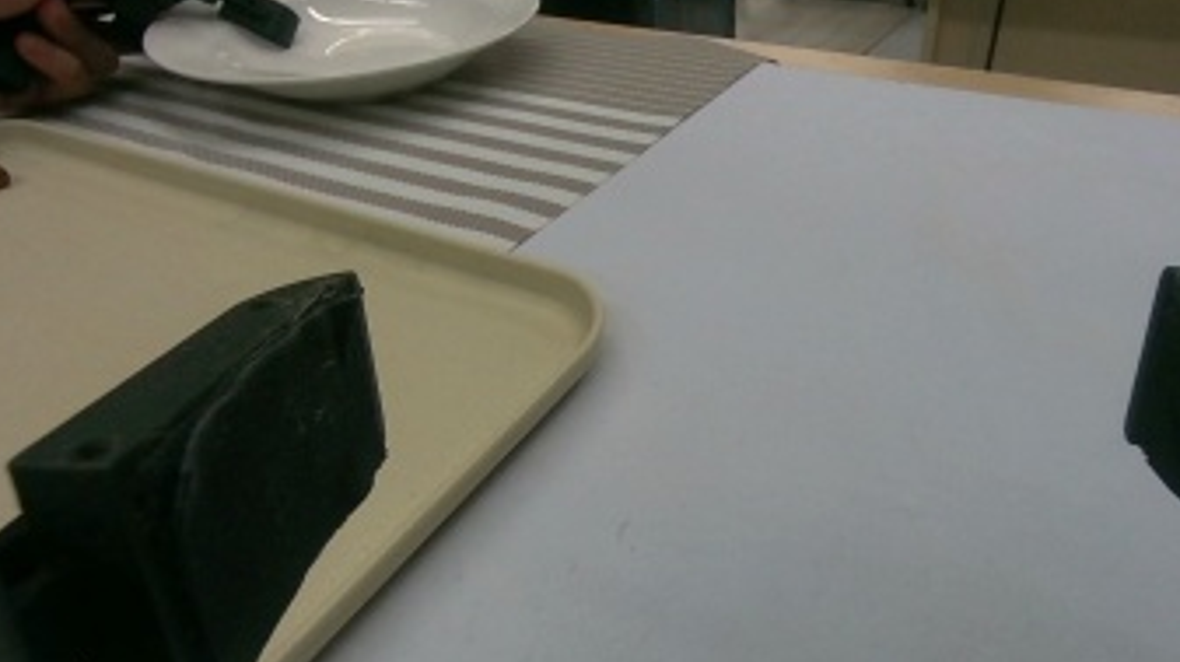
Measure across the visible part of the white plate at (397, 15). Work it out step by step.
True size: about 20.1 cm
Edge pixels: (144, 45), (525, 18)
Size in pixels = sqrt((525 - 144)^2 + (45 - 18)^2) = 382 px
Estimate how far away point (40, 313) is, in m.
0.261
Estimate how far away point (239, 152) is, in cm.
37.4
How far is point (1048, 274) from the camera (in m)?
0.270
